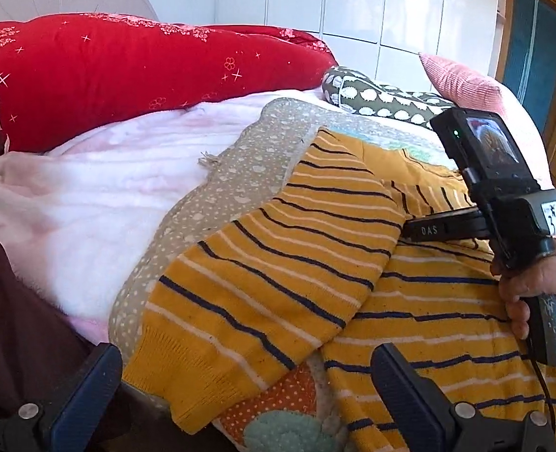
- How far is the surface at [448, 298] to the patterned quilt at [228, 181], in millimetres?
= 272
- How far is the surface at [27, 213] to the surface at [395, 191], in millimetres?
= 429
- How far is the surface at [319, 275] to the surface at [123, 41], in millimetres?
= 563
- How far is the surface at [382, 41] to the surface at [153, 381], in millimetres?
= 2344
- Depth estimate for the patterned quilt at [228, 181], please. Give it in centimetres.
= 36.1
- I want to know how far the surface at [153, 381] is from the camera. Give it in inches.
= 6.3
